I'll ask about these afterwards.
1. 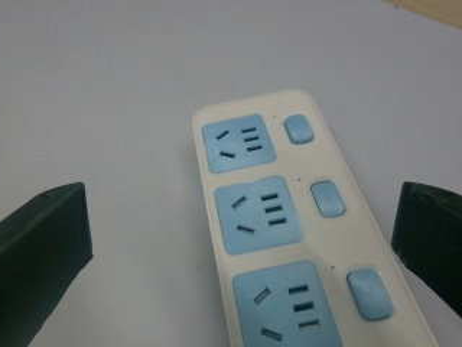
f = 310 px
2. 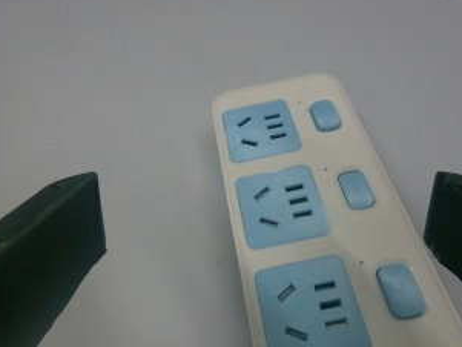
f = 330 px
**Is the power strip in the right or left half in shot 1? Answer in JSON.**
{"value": "right"}

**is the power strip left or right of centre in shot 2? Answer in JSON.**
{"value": "right"}

